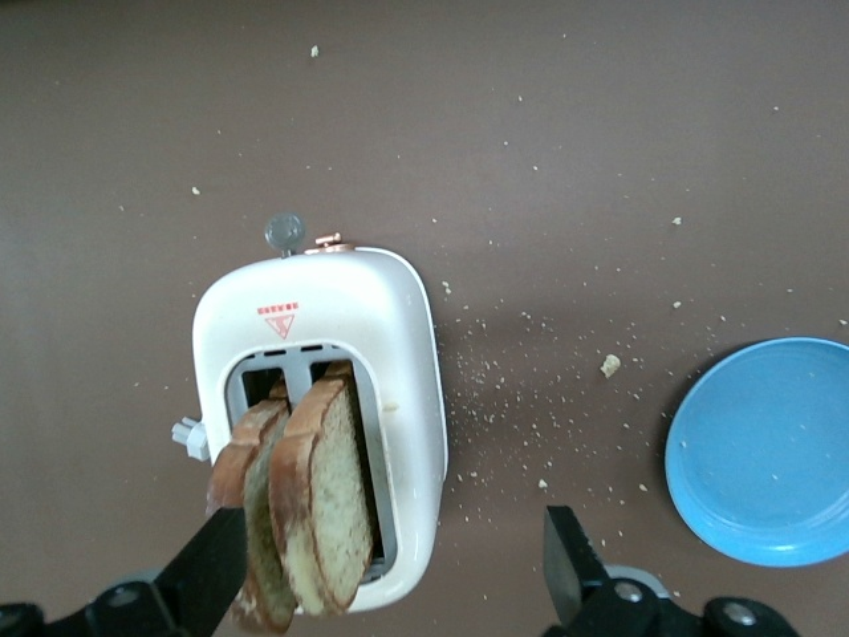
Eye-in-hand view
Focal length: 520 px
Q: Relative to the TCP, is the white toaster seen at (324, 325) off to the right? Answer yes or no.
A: No
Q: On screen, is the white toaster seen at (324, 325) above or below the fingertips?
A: Above
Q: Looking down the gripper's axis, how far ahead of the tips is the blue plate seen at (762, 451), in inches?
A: 10.6
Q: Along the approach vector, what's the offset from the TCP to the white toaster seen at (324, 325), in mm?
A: 129
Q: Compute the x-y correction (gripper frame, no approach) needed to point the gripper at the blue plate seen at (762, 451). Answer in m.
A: right 0.296 / down 0.071
